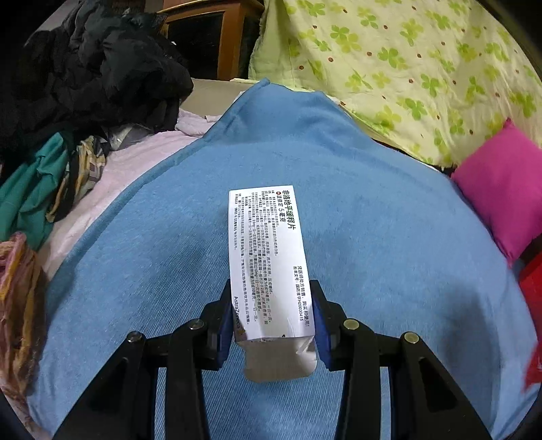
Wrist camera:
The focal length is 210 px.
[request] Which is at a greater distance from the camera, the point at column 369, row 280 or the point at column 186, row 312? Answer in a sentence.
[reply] It would be the point at column 369, row 280.
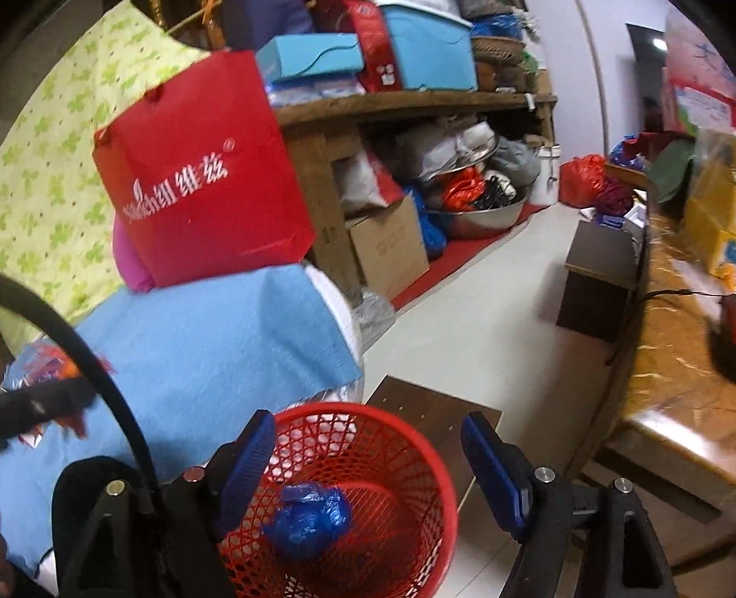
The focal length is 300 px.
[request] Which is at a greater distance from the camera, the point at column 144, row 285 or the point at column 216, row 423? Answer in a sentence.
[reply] It would be the point at column 144, row 285.
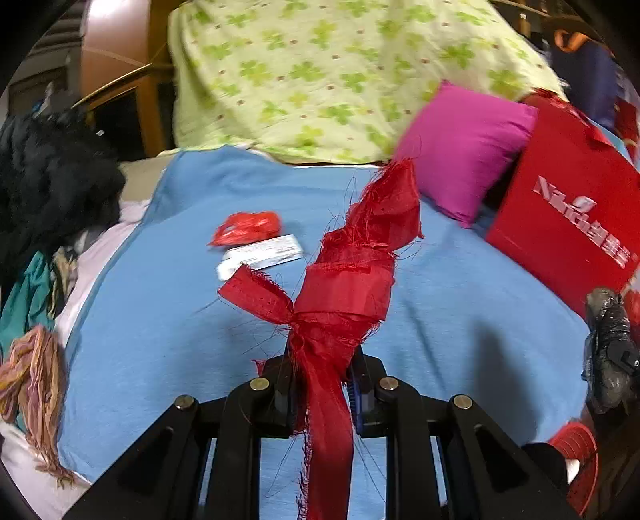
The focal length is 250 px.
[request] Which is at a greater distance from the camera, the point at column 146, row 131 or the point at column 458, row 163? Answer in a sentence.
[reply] It would be the point at column 146, row 131.
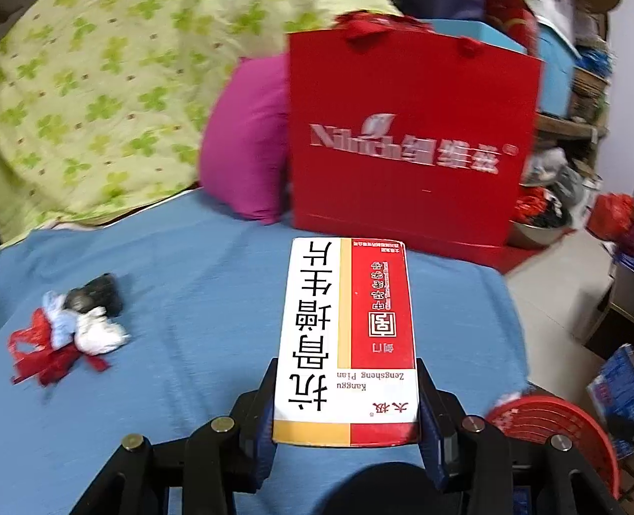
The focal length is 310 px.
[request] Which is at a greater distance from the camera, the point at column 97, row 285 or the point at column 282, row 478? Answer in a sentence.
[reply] It would be the point at column 97, row 285.
